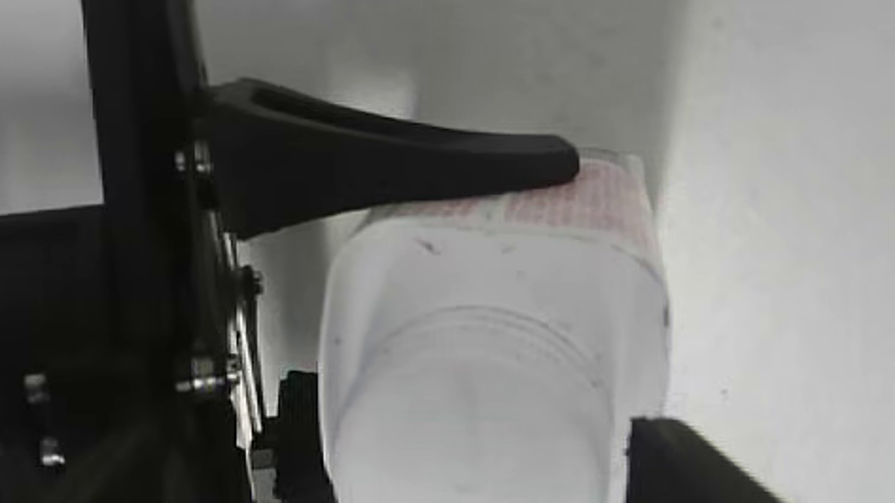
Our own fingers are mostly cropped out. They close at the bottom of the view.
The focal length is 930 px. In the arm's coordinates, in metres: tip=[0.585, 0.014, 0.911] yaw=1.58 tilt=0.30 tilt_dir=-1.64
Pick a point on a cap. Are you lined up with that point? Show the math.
Cap: at (470, 464)
Going straight down, the gripper lands at: (406, 471)
Gap right in the picture ≈ 0.009 m
Gap up in the picture ≈ 0.002 m
Picture right, in the arm's axes = (cos(yaw), sin(yaw)) = (cos(1.58), sin(1.58)) = (-0.009, 1.000)
Picture up, in the arm's axes = (-sin(yaw), cos(yaw)) = (-1.000, -0.009)
Move = gap right × picture right + gap up × picture up = 0.009 × (-0.009, 1.000) + 0.002 × (-1.000, -0.009) = (-0.002, 0.009) m
New position = tip + move = (0.585, 0.014) + (-0.002, 0.009) = (0.583, 0.023) m
Length of the move = √((-0.002)² + 0.009²) = 0.009 m
Lined up (within 0.02 m)? 0.009 < 0.02, so yes
